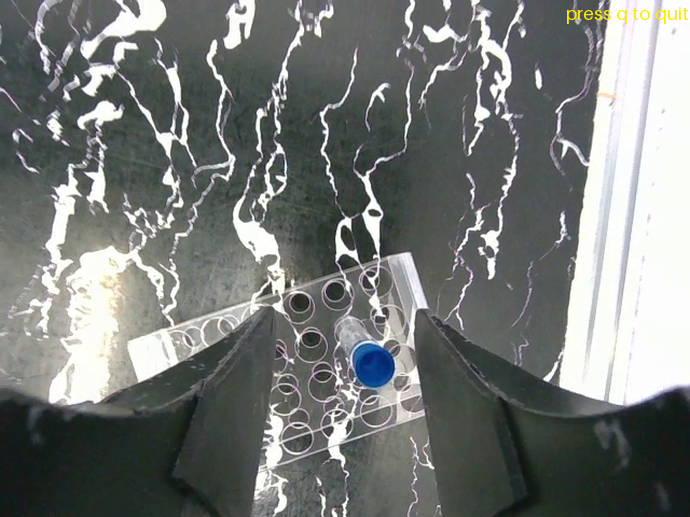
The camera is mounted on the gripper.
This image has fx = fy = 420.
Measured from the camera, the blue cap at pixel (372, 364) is 14.1 cm away.
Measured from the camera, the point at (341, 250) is 22.8 cm away.
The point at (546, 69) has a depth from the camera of 23.8 cm.
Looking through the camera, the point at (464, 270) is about 23.3 cm away.
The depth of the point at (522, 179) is 23.6 cm.
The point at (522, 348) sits 23.5 cm from the camera.
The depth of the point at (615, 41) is 24.8 cm.
